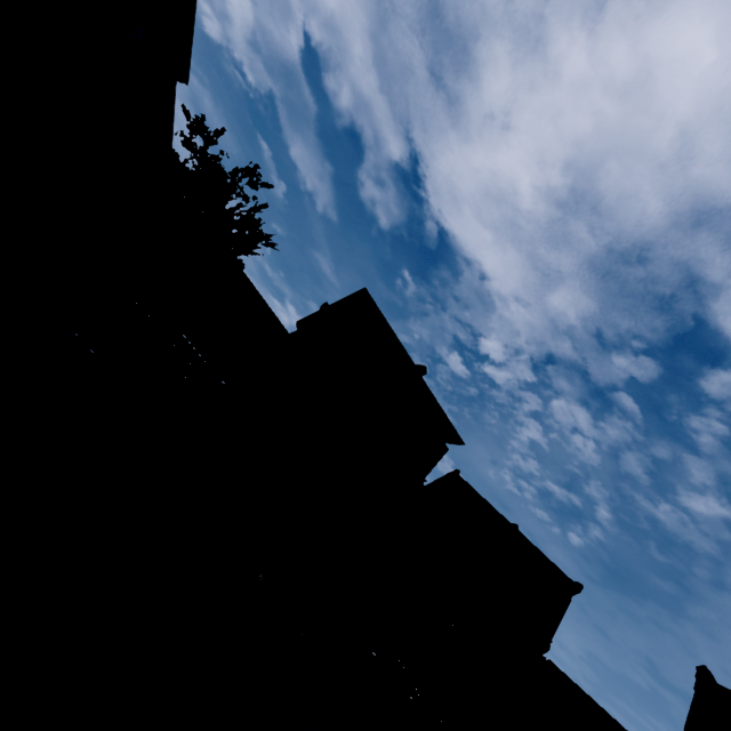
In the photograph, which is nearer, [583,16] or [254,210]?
[254,210]

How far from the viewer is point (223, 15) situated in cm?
7319

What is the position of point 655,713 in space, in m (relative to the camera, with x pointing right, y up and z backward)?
(58.72, -70.53, -74.12)

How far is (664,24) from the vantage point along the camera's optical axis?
253ft

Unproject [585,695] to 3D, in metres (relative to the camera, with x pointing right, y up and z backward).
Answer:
(12.20, -18.28, -20.28)

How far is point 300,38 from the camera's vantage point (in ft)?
255

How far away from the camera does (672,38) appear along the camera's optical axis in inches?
3059

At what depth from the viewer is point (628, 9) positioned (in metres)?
77.4

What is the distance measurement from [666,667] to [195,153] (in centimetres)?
11782

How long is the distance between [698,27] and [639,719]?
14279 centimetres

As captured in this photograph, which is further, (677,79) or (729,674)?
(677,79)

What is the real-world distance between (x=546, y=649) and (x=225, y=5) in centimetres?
10929

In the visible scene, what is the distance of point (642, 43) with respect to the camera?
79125mm

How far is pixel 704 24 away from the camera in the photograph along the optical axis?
75688mm

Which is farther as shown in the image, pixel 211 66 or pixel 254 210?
pixel 211 66

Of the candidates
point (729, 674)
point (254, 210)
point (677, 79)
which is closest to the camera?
point (254, 210)

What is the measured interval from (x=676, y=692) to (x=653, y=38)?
450ft

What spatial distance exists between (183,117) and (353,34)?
40830 millimetres

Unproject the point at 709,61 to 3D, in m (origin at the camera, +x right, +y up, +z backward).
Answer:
(73.08, 64.60, -77.56)

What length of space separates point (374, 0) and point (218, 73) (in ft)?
120

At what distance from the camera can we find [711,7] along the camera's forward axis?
244 feet

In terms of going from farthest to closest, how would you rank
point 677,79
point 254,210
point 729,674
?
point 677,79
point 729,674
point 254,210

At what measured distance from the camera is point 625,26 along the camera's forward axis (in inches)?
3098
